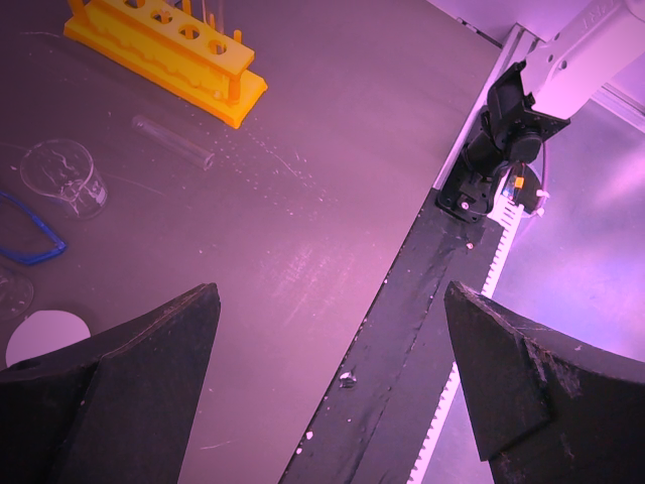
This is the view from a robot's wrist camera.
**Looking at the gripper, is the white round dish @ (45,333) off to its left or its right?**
left

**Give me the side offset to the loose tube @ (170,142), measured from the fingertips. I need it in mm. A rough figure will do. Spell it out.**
one hundred eighty-seven millimetres left

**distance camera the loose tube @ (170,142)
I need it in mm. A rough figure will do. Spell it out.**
four hundred fifty-seven millimetres

